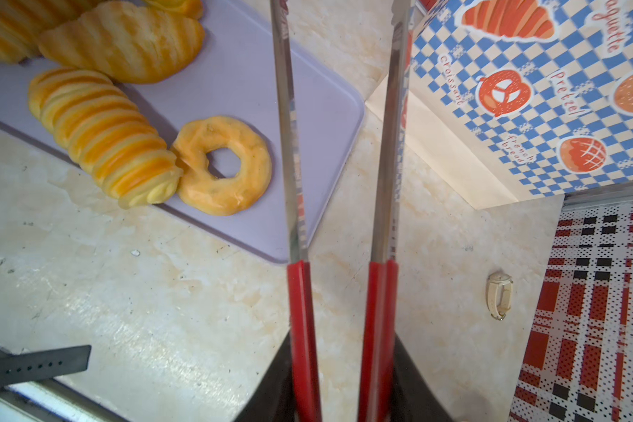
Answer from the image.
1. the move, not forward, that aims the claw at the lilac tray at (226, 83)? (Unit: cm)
left: 14.0; up: 8.1
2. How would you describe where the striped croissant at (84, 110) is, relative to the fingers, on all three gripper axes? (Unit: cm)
left: 21.6; up: 6.4; forward: 15.6
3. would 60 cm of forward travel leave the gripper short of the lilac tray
nope
